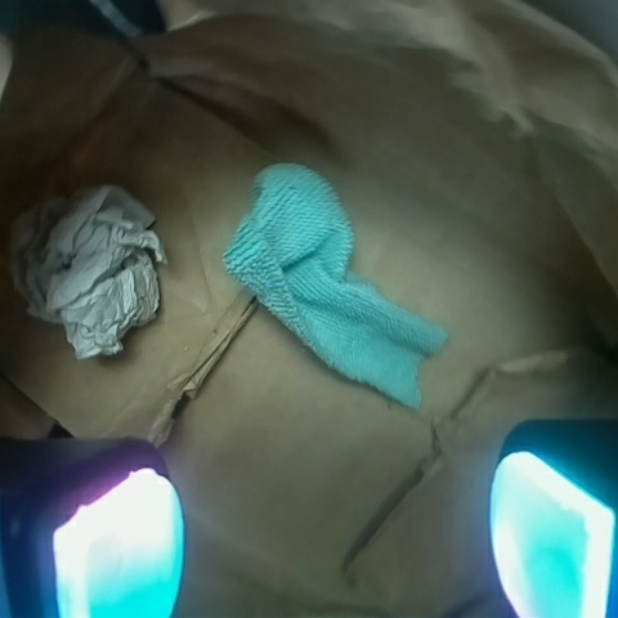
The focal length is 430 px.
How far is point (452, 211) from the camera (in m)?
0.179
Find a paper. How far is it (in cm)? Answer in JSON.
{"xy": [89, 268], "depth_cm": 15.2}
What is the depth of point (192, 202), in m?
0.184
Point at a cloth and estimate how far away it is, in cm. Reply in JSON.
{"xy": [319, 289], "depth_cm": 15.7}
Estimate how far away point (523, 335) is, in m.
0.184
